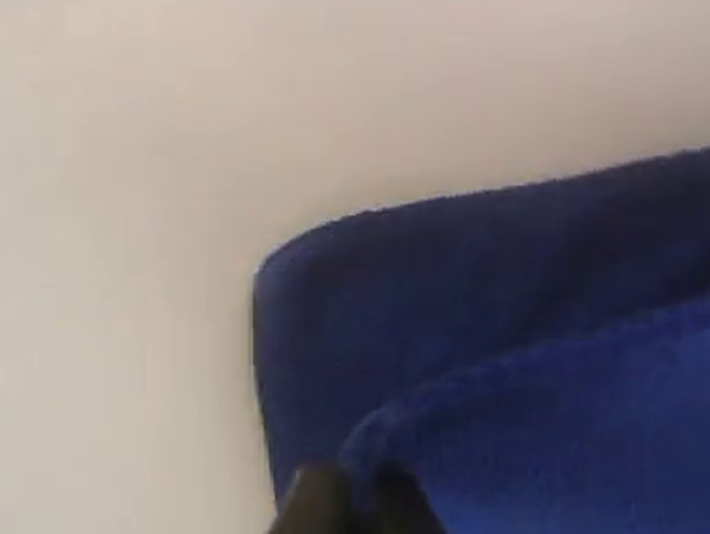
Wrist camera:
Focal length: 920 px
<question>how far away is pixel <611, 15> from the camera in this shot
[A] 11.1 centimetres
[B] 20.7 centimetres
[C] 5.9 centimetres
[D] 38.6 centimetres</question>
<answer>B</answer>
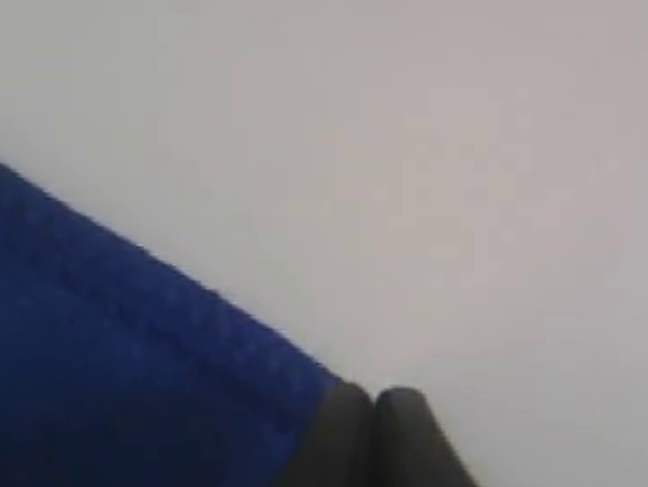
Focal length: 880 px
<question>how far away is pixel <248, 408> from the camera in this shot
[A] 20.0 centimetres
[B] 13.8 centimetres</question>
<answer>B</answer>
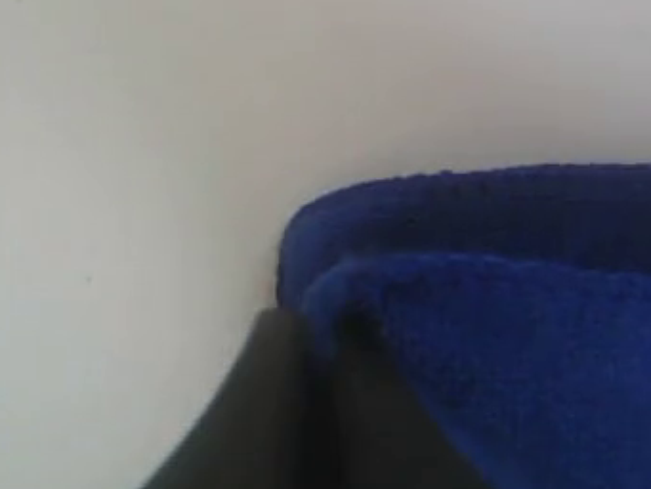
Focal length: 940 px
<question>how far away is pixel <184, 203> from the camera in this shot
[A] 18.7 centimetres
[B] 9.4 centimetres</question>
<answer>A</answer>
